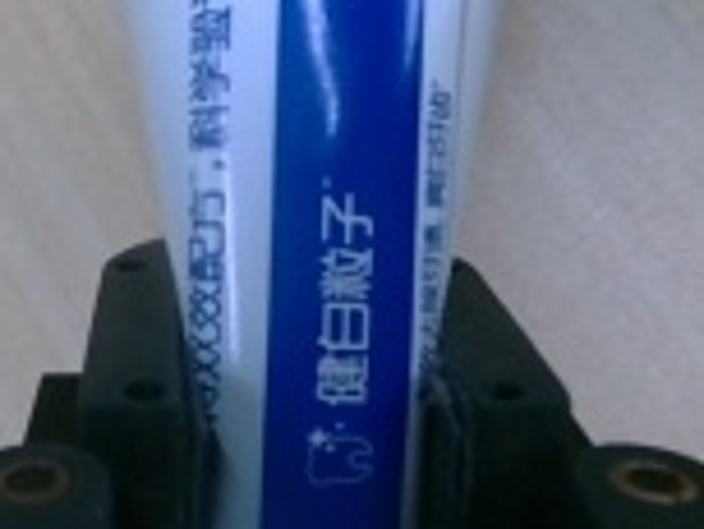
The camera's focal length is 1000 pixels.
I want to know how far the tube near (324, 6) is from the camera.
A: 7.7 cm B: 16.3 cm C: 34.8 cm D: 3.6 cm
=> A
Which sits further from the lens, point (641, 292) or point (338, 213)?
A: point (641, 292) B: point (338, 213)
=> A
Distance between the tube near (324, 6) and point (338, 213) please
Give it in cm.
=> 1.6 cm
distance camera point (236, 98)
A: 11.2 cm B: 7.7 cm
=> B
Which has the larger depth value, point (660, 278) or point (425, 351)?
A: point (660, 278) B: point (425, 351)
=> A
Point (467, 462) — depth?
A: 5.5 cm B: 7.8 cm
=> B
